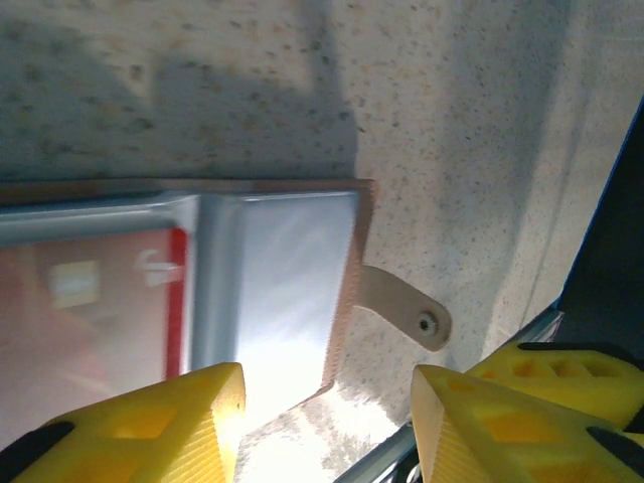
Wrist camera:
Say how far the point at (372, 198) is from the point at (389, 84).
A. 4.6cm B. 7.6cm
A
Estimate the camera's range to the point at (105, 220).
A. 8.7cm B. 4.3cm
A
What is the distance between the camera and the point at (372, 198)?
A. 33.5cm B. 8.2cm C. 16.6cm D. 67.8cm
C
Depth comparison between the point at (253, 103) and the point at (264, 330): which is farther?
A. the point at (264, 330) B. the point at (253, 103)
A
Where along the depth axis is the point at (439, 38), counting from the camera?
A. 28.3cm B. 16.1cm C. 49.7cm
B
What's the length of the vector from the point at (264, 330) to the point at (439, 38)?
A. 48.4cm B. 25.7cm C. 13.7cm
C
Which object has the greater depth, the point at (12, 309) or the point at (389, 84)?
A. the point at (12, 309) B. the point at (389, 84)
B
